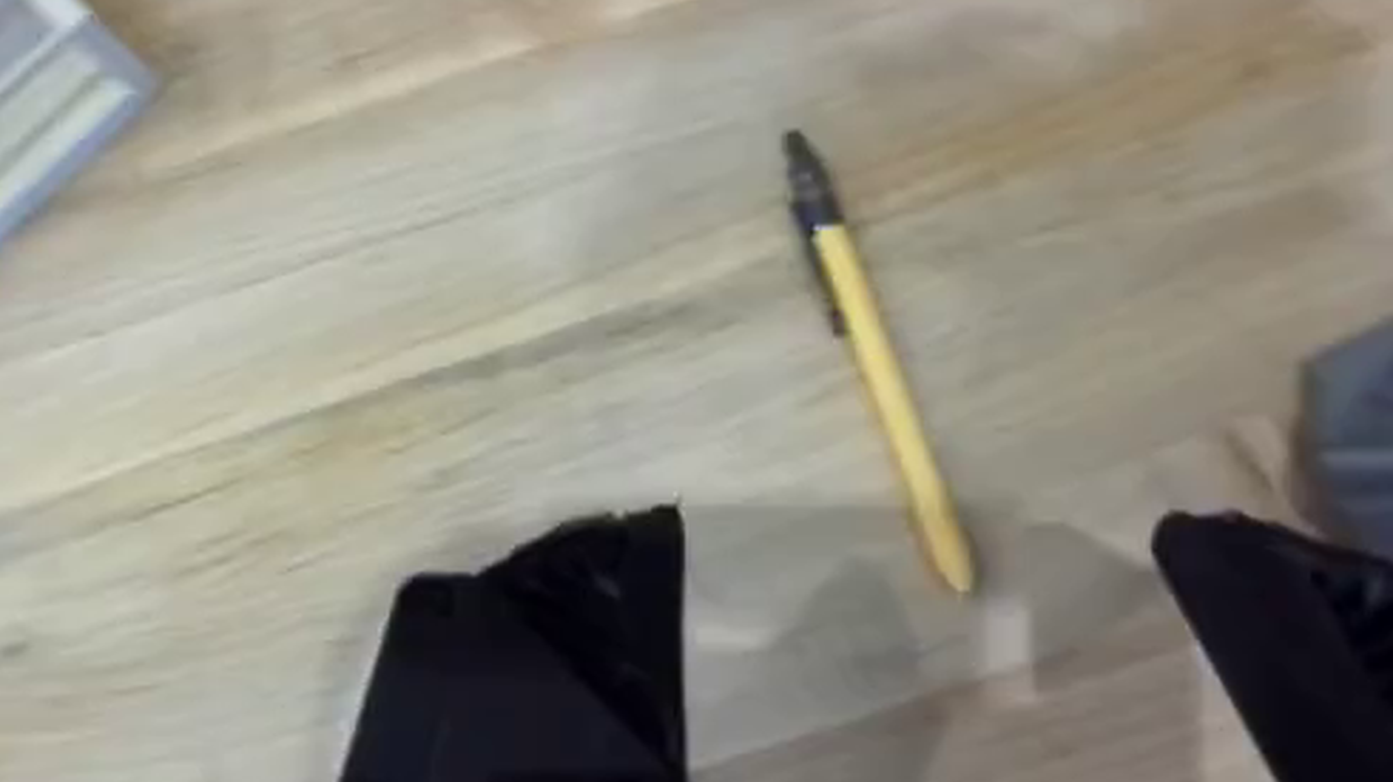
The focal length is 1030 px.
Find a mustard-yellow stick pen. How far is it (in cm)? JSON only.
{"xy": [857, 322], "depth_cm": 30.6}
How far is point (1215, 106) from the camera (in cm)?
32.0
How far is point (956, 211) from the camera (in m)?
0.319
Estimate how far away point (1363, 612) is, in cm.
17.7
